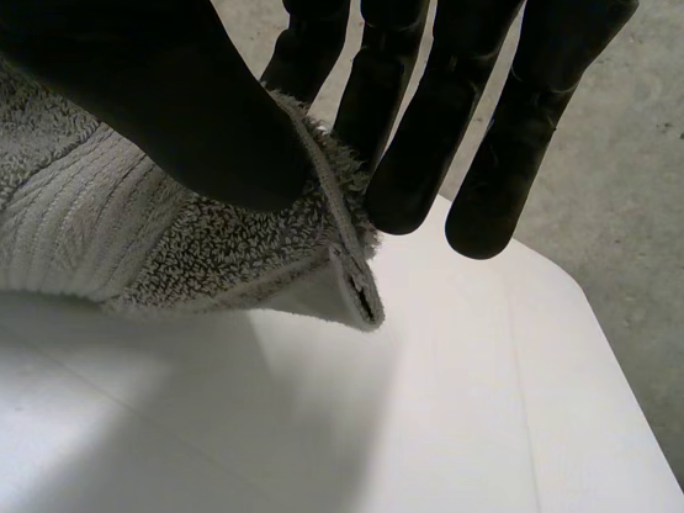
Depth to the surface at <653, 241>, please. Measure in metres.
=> It's 0.630m away.
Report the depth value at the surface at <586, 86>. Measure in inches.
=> I'd estimate 22.9in.
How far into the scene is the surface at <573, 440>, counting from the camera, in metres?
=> It's roughly 0.313m from the lens.
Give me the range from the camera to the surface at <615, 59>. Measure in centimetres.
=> Close to 56.5cm.
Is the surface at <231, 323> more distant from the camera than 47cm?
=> no
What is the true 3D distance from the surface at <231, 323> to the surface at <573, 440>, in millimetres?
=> About 231mm, straight-line.
